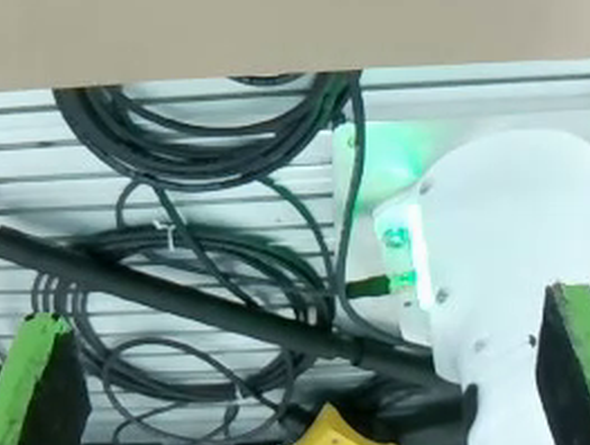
Prompt: What depth does the camera see the white slatted panel at x=32, y=165 at in centimetres? Leave out the unit.
Response: 52.4

Prompt: What distance separates the spot at pixel x=389, y=117 from the camera in centimetres? Leave out the unit.
Response: 49.1

Prompt: how far between the white slatted panel at x=32, y=165 and the spot at pixel x=389, y=117
I need it in centimetres. Leave out the unit.
Response: 23.6

Prompt: am i right that the spot at pixel x=521, y=41 is further from camera than the spot at pixel x=346, y=252
(yes/no)
Response: no

